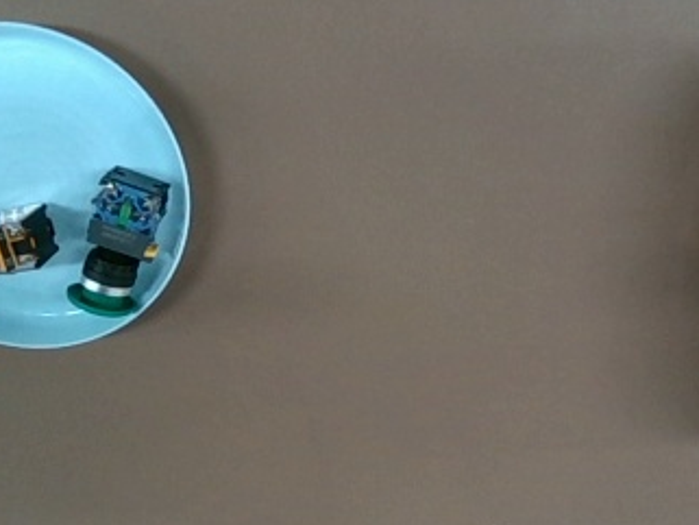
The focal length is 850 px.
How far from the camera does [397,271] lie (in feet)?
1.64

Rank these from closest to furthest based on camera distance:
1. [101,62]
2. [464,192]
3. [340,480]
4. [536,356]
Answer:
[101,62], [464,192], [536,356], [340,480]

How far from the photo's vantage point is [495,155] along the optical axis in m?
0.47

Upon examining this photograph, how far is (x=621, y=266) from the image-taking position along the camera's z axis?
49.5cm

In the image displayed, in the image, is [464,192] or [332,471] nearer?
[464,192]

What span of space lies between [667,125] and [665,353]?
0.14 metres

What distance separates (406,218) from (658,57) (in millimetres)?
167

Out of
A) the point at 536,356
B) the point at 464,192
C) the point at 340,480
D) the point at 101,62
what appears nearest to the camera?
the point at 101,62

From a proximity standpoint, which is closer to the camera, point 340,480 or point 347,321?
point 347,321

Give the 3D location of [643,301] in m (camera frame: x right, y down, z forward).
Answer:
(0.179, 0.024, 0.503)

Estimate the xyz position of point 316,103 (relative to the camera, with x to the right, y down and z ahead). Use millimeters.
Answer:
(-17, -88, 468)

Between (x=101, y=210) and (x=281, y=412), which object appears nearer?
(x=101, y=210)

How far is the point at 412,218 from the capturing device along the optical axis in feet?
1.60

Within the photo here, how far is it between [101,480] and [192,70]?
0.27 metres

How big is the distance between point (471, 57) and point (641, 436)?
26.6 centimetres

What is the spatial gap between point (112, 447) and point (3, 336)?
100 mm

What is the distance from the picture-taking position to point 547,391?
0.52m

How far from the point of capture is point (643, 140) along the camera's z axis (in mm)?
470

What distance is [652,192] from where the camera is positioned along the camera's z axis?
48.0 cm

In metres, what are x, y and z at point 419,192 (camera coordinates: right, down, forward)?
(0.041, -0.040, 0.483)

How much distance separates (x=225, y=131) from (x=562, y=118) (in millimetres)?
189

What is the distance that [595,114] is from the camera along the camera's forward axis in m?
0.47

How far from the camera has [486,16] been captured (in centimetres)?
44.9
